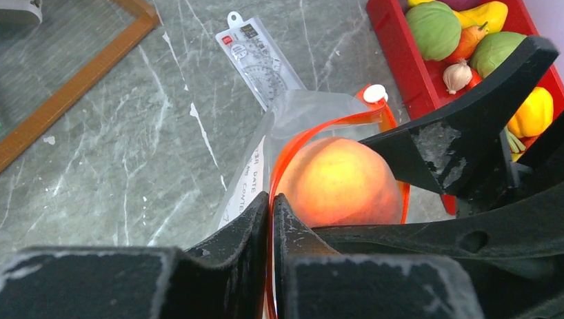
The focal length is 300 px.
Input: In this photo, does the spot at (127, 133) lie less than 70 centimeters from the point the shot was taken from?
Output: Yes.
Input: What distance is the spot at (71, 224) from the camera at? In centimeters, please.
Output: Around 35.3 centimeters.
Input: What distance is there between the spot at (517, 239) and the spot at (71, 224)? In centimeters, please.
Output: Around 42.1 centimeters.
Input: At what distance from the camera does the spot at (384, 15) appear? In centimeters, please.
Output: Around 48.6 centimeters.
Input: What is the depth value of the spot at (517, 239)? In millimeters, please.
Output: Around 87 millimeters.
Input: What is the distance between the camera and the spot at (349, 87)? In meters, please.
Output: Around 0.498 meters.
